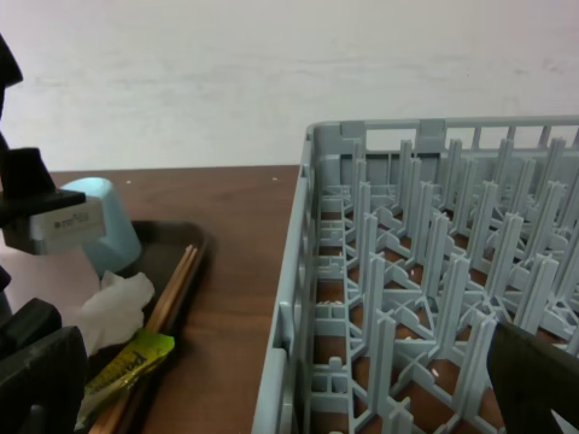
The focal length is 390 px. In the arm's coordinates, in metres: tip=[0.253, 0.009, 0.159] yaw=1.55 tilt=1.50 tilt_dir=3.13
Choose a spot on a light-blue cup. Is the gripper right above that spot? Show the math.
Light-blue cup: at (112, 252)
Where the gripper would land: below the image
Error right in the image ≈ -0.191 m
Error up in the image ≈ 0.259 m
Image right, in the arm's axes = (cos(yaw), sin(yaw)) = (cos(1.55), sin(1.55)) = (0.021, 1.000)
Image up, in the arm's axes = (-sin(yaw), cos(yaw)) = (-1.000, 0.021)
Move = error right · image right + error up · image up = -0.191 · (0.021, 1.000) + 0.259 · (-1.000, 0.021) = (-0.263, -0.186) m
New position = tip + move = (0.253, 0.009) + (-0.263, -0.186) = (-0.010, -0.177) m
Distance to move = √((-0.263)² + (-0.186)²) = 0.322 m
Lined up (within 0.02 m)? 0.322 ≥ 0.02, so no
